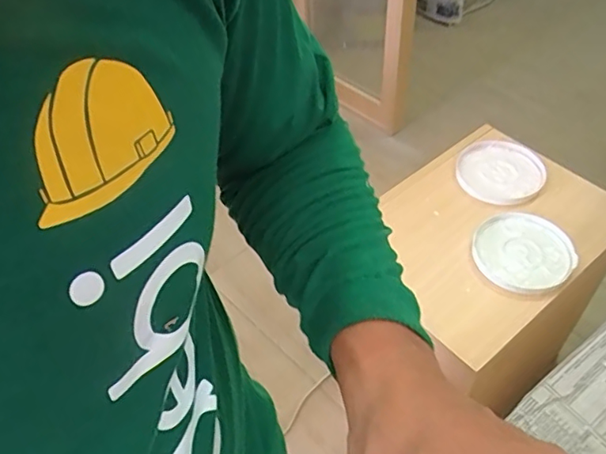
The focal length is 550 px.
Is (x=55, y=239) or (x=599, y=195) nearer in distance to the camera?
(x=55, y=239)

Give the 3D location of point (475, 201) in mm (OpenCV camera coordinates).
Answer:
(345, -51, 1104)

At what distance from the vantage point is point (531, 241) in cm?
102.2

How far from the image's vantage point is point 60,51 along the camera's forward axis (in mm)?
181

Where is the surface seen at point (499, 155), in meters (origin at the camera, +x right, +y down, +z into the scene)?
(0.423, -0.154, 1.191)

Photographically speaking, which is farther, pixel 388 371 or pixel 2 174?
pixel 388 371

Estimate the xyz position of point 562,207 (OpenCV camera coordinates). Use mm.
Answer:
(540, -40, 1150)

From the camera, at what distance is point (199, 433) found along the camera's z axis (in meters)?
0.304

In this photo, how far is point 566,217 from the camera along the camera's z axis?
3.771 ft

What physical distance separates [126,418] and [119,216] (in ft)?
0.316

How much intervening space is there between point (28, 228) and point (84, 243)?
2.0cm

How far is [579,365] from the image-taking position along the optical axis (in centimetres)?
53.9

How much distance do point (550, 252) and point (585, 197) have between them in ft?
0.697

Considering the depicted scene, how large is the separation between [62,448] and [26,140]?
0.418 ft

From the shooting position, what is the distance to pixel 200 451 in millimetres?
303

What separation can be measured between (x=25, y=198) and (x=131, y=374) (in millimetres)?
96

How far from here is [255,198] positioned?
0.389 m

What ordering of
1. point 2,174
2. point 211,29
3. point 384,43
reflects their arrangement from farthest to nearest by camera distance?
point 384,43
point 211,29
point 2,174

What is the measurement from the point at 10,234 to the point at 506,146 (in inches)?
46.05

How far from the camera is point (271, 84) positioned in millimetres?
319

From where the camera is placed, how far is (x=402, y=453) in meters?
0.222

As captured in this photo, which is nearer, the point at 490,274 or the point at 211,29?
the point at 211,29

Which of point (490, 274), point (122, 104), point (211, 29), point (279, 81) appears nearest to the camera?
point (122, 104)
